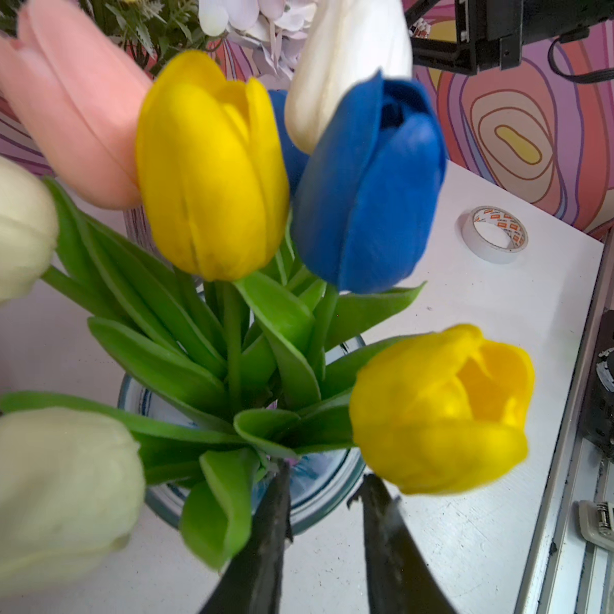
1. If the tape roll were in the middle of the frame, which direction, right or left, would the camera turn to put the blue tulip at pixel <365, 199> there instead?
left
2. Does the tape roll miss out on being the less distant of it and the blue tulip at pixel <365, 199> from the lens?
yes
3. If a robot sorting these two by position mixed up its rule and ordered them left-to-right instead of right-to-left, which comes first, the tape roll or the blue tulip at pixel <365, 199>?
the blue tulip
